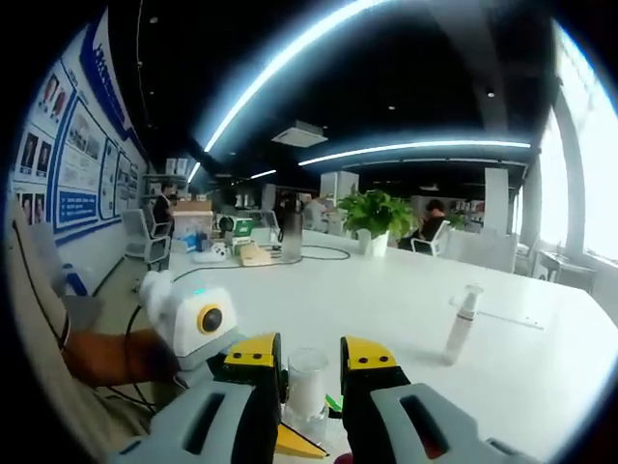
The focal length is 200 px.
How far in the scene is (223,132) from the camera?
3816 mm

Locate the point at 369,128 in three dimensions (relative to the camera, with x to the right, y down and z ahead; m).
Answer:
(0.966, -2.072, 3.360)

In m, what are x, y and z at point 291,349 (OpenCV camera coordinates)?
(-0.039, 0.165, 0.273)

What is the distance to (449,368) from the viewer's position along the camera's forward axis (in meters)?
0.21

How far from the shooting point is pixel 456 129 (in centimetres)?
254.1

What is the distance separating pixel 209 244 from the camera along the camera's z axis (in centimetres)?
78.9

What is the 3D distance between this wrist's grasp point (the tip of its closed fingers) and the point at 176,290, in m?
0.13

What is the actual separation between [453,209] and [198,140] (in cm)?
673.2

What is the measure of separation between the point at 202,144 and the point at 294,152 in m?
2.44

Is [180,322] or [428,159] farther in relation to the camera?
[428,159]

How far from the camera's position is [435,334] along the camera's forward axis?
30.5cm

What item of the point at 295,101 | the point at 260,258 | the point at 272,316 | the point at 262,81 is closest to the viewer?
the point at 272,316

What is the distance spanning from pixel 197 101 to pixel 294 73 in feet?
6.02

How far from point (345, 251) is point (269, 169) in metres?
5.08

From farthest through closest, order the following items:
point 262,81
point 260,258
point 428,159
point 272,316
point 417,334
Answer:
1. point 428,159
2. point 262,81
3. point 260,258
4. point 272,316
5. point 417,334

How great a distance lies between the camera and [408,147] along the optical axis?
3833 millimetres

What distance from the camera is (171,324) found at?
0.12 metres

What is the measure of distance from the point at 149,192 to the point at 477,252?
19.319 ft

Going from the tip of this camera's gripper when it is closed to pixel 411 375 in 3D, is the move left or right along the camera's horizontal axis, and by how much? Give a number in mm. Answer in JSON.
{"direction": "right", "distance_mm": 116}

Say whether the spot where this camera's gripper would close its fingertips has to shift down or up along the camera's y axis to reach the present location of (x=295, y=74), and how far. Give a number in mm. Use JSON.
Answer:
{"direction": "up", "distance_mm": 2232}

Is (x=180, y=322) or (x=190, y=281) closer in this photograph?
(x=180, y=322)

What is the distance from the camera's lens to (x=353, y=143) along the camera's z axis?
13.460 ft

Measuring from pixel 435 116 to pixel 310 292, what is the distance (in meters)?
3.38

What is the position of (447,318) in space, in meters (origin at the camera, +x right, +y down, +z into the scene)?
(0.285, 0.174, 0.360)

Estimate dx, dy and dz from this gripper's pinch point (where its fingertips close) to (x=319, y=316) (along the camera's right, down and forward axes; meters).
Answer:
(-0.008, 0.097, 0.255)

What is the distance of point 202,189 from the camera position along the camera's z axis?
5.20 m

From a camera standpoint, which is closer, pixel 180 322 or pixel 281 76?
pixel 180 322
